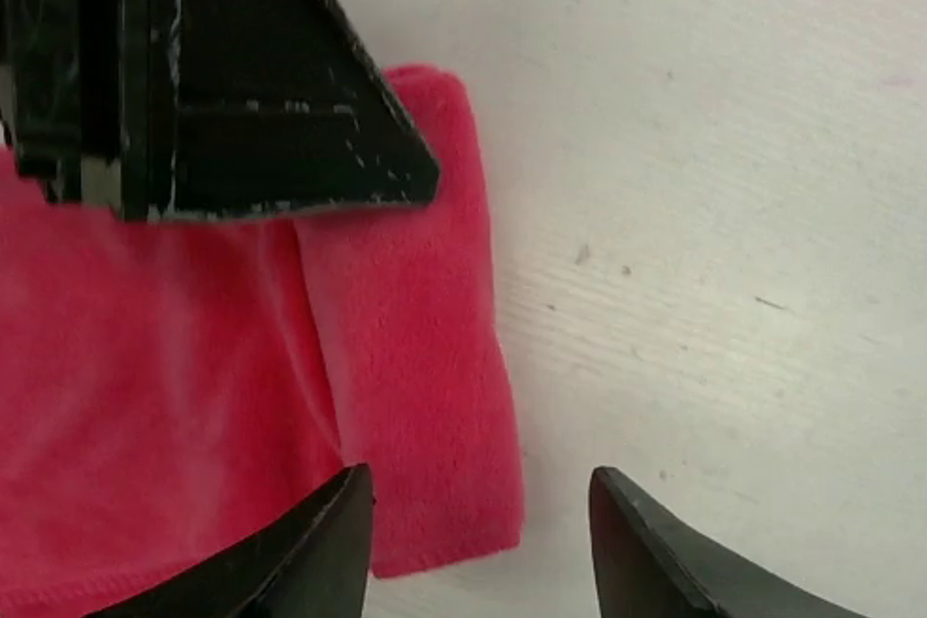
In the photo, the part-rolled pink-red cloth towel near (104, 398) is found to the left of the gripper.
In the gripper's forward direction, the gap from the tips to the part-rolled pink-red cloth towel measures 6.8 centimeters.
